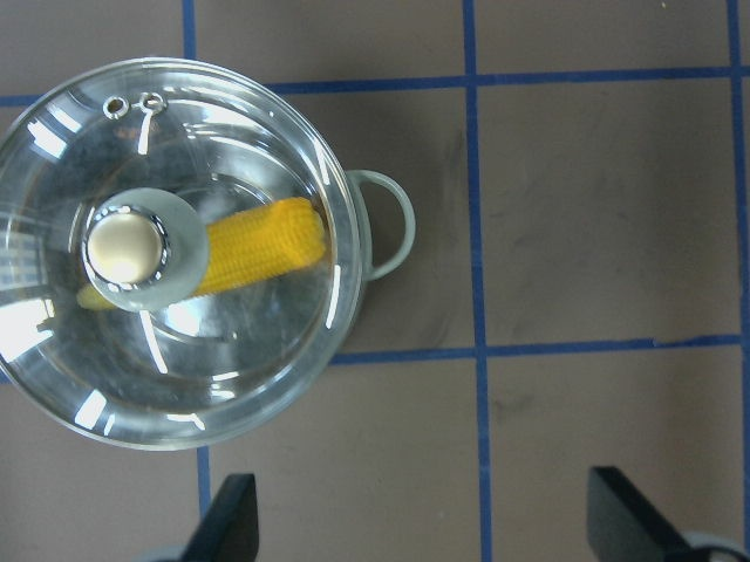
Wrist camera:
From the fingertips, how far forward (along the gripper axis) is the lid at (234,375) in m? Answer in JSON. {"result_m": 0.243}
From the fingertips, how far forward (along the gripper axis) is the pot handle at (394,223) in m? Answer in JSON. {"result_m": 0.305}
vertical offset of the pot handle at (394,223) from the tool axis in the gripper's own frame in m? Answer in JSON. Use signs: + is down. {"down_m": -0.079}
